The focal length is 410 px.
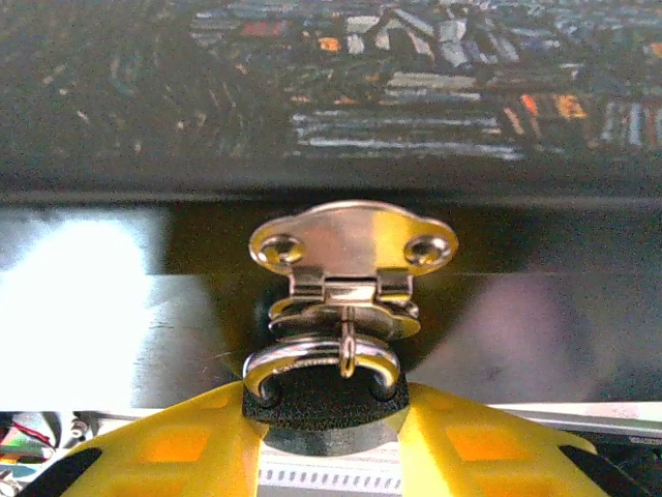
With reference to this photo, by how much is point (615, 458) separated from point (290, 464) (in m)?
0.311

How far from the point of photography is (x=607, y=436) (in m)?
0.391

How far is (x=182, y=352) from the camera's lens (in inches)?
3.07

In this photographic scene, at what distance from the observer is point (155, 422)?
0.232 feet

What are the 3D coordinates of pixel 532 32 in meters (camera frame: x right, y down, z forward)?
(0.026, -0.027, 0.050)

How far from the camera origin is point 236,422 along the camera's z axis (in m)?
0.071

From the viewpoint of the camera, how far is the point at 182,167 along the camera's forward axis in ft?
0.148

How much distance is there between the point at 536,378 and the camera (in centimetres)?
9.1

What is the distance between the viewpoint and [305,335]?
6.6 centimetres

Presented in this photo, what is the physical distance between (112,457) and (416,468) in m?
0.050

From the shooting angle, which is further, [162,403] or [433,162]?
[162,403]

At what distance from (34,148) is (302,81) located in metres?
0.033

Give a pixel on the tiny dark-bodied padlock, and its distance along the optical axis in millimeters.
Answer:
(323, 398), 71 millimeters

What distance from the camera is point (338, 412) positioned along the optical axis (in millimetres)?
71

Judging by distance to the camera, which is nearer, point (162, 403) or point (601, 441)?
point (162, 403)

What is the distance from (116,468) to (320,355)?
3.4 cm

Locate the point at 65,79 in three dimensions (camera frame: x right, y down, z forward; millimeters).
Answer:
(-33, -22, 51)

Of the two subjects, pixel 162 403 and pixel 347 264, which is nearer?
pixel 347 264
